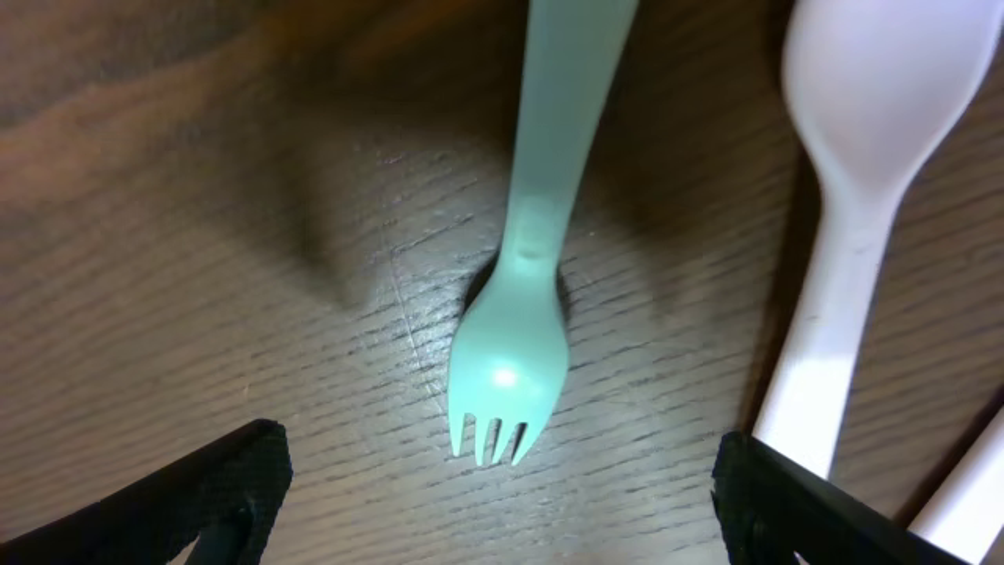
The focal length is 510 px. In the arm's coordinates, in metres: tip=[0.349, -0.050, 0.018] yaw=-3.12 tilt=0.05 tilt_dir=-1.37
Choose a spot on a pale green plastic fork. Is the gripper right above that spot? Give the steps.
Pale green plastic fork: at (518, 316)
Going straight down, the gripper lands at: (497, 404)
Offset right in the picture ≈ 0.004 m
Offset up in the picture ≈ 0.021 m
Picture right, in the arm's axes = (cos(yaw), sin(yaw)) = (cos(-3.12), sin(-3.12)) = (-1.000, -0.022)
Picture up, in the arm's axes = (-sin(yaw), cos(yaw)) = (0.022, -1.000)
Move = offset right × picture right + offset up × picture up = 0.004 × (-1.000, -0.022) + 0.021 × (0.022, -1.000) = (-0.004, -0.021) m
Goal = tip + move = (0.349, -0.050) + (-0.004, -0.021) = (0.345, -0.071) m
Distance to move = √((-0.004)² + (-0.021)²) = 0.021 m
Lined up (within 0.02 m)? 0.021 ≥ 0.02, so no
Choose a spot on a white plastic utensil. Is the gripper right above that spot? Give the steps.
White plastic utensil: at (863, 189)
Going straight down, the gripper lands at: (497, 404)
Offset right in the picture ≈ 0.070 m
Offset up in the picture ≈ 0.048 m
Picture right, in the arm's axes = (cos(yaw), sin(yaw)) = (cos(-3.12), sin(-3.12)) = (-1.000, -0.022)
Picture up, in the arm's axes = (-sin(yaw), cos(yaw)) = (0.022, -1.000)
Move = offset right × picture right + offset up × picture up = 0.070 × (-1.000, -0.022) + 0.048 × (0.022, -1.000) = (-0.069, -0.050) m
Goal = tip + move = (0.349, -0.050) + (-0.069, -0.050) = (0.280, -0.100) m
Distance to move = √((-0.069)² + (-0.050)²) = 0.085 m
Lined up (within 0.02 m)? 0.085 ≥ 0.02, so no
